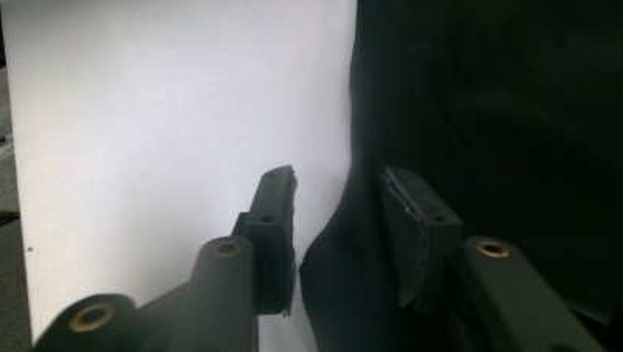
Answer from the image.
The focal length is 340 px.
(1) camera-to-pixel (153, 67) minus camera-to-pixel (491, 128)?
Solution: It's 0.027 metres farther away.
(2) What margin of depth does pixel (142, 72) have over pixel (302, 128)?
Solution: Pixel (142, 72) sits 0.028 metres further back.
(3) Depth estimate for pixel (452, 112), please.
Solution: I'd estimate 0.161 metres.
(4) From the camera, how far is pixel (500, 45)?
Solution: I'd say 0.176 metres.
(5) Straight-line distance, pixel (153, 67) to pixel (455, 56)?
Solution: Just about 0.159 metres.
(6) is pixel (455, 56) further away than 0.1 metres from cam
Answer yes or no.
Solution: yes
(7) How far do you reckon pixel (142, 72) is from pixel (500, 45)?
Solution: The distance is about 0.188 metres.
